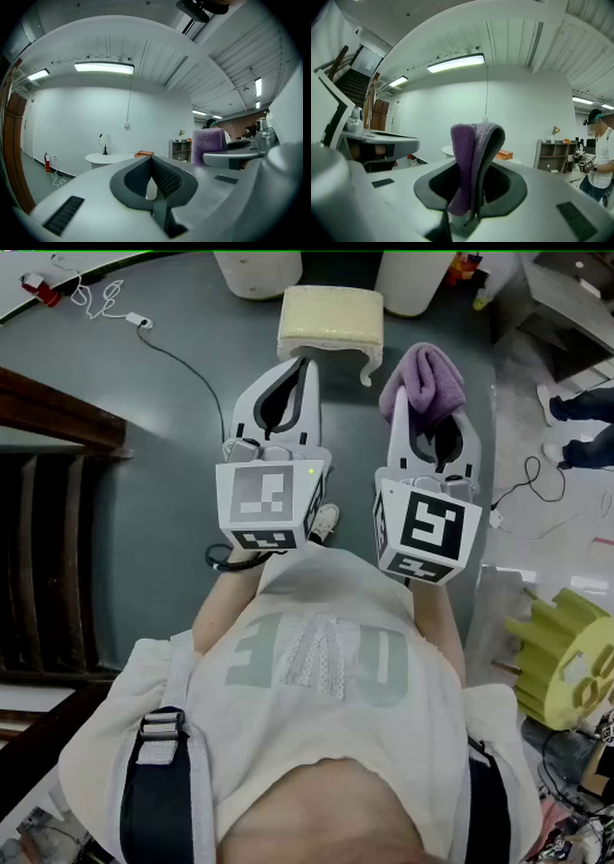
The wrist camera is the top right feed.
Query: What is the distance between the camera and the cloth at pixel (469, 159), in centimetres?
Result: 8.2cm
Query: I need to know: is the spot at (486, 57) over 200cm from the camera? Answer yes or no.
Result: no
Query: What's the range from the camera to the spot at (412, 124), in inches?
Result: 94.3in
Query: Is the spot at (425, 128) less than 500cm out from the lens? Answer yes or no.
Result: yes
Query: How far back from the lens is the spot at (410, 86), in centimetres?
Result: 281.8cm
